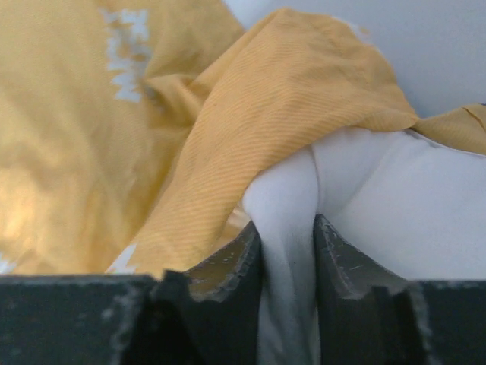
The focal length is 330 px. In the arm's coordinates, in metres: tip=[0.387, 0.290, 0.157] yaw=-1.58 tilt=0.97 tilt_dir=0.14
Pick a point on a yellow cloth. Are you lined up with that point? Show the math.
Yellow cloth: at (74, 144)
Going straight down, the gripper lands at: (289, 222)
Error right in the picture ≈ -0.250 m
Error up in the picture ≈ 0.071 m
Picture right, in the arm's axes = (cos(yaw), sin(yaw)) = (cos(-1.58), sin(-1.58)) = (-0.009, -1.000)
Picture up, in the arm's axes = (-sin(yaw), cos(yaw)) = (1.000, -0.009)
Move = error right * picture right + error up * picture up = -0.250 * (-0.009, -1.000) + 0.071 * (1.000, -0.009) = (0.073, 0.249) m
Target = tip + move = (0.387, 0.290) + (0.073, 0.249) = (0.460, 0.539) m
Distance to move = sqrt(0.073^2 + 0.249^2) = 0.259 m
Lined up (within 0.02 m)? 0.259 >= 0.02, so no
